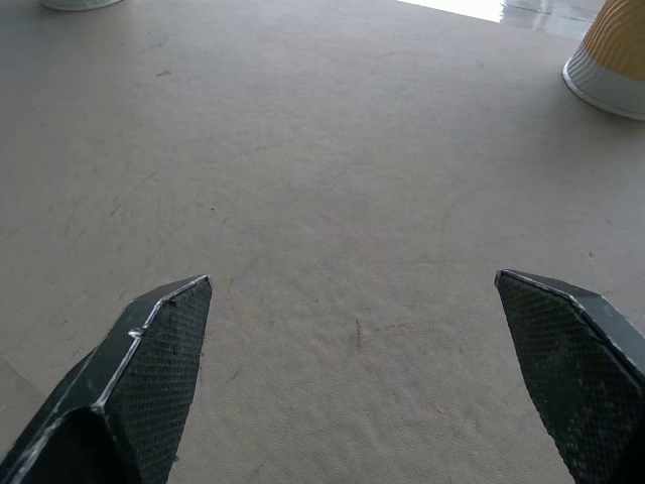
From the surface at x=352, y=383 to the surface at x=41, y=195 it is 15.7 centimetres.
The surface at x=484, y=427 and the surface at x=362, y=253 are 7.0 centimetres apart.
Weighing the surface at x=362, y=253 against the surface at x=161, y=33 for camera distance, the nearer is the surface at x=362, y=253.
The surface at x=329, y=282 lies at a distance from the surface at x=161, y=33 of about 22.4 centimetres.
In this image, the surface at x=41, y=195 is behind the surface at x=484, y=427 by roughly 6.1 centimetres.
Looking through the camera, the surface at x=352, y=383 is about 12.2 centimetres away.
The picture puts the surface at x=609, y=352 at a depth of 6.2 centimetres.
